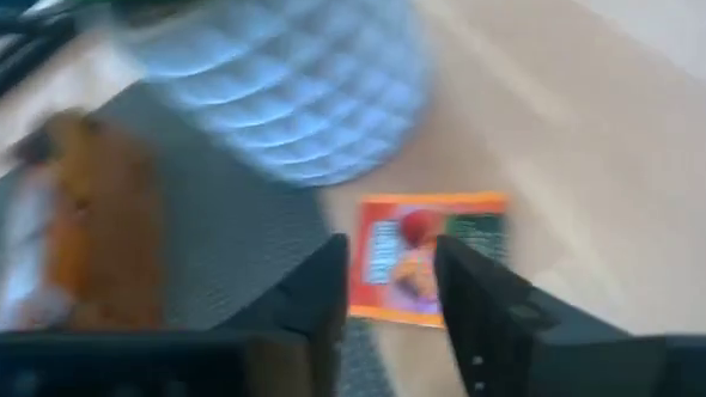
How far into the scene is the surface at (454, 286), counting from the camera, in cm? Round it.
Depth: 9 cm.
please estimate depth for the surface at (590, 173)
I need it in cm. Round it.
About 17 cm.
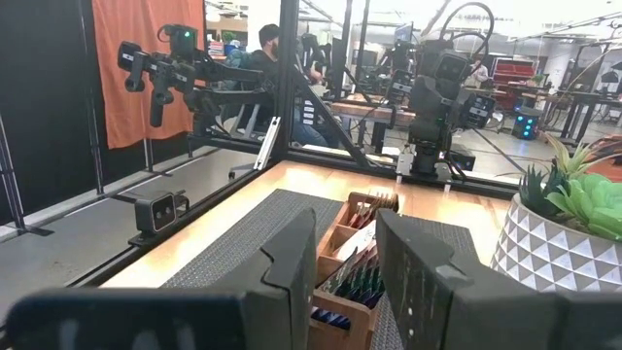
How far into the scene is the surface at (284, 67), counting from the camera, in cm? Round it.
Depth: 74 cm.
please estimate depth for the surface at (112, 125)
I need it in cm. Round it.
About 222 cm.
